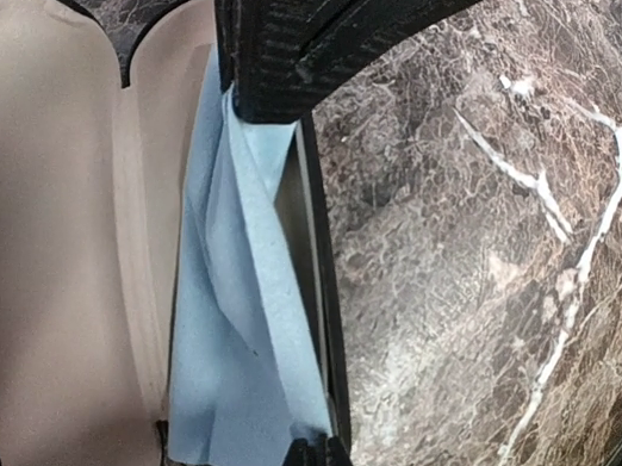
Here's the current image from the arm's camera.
Give me the depth of the spot at (6, 265). Use centimetres.
around 8.7 cm

Need to know the nearer one: the spot at (185, 355) or the spot at (361, 236).
the spot at (185, 355)

From where this photo was taken, how far away is the spot at (109, 433)? Use centimetres.
around 10.8 cm

Let me know the depth of the spot at (8, 448). Use centimetres.
around 7.7 cm

Tell me how far into the scene the spot at (163, 271) sits, measured from the camera. Use centimetres.
around 12.8 cm

